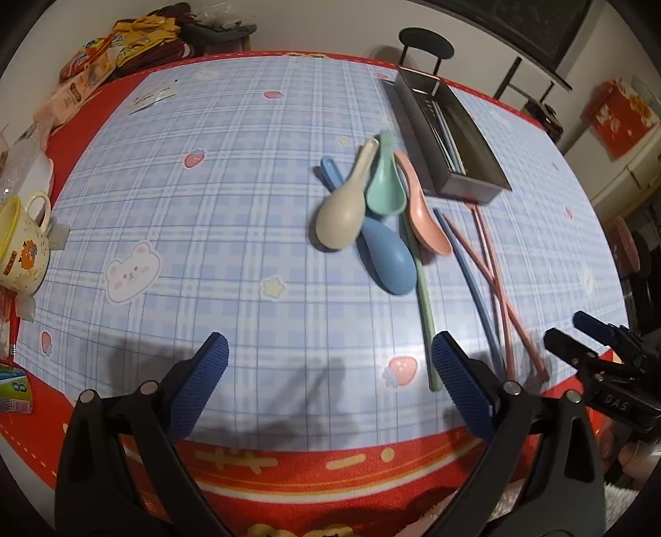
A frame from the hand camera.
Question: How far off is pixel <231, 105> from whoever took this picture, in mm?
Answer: 287mm

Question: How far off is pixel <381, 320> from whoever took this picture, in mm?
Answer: 196mm

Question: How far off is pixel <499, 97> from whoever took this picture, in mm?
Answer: 1042mm

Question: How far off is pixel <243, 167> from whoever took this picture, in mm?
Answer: 240mm

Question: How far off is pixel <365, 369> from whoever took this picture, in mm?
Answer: 179mm

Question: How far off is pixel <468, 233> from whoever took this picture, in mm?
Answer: 248mm

